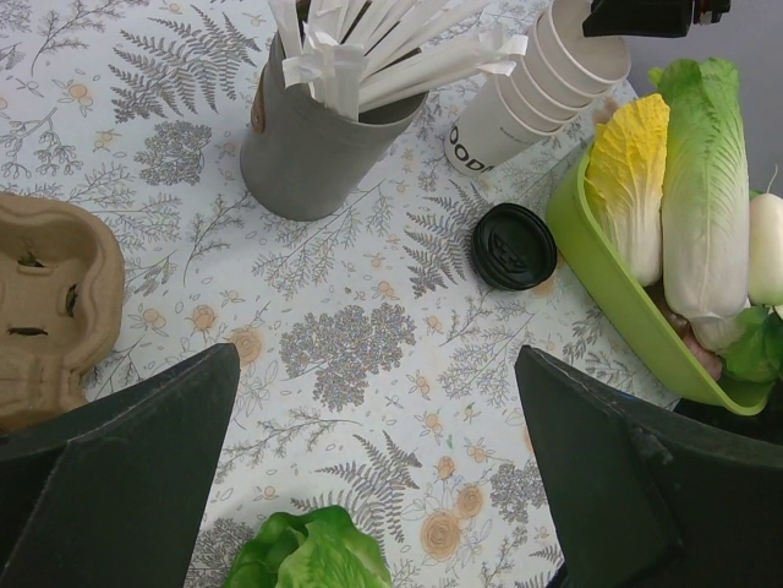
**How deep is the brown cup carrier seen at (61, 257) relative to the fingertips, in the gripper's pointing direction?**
13.6 centimetres

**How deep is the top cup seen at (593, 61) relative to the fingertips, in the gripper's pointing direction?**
33.4 centimetres

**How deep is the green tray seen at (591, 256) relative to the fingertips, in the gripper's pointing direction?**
28.4 centimetres

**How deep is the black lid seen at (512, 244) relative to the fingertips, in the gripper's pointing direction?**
28.8 centimetres

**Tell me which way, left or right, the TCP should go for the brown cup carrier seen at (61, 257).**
left

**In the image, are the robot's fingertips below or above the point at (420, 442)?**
above

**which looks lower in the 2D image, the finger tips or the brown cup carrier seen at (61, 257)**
the finger tips

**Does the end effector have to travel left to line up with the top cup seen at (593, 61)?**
no

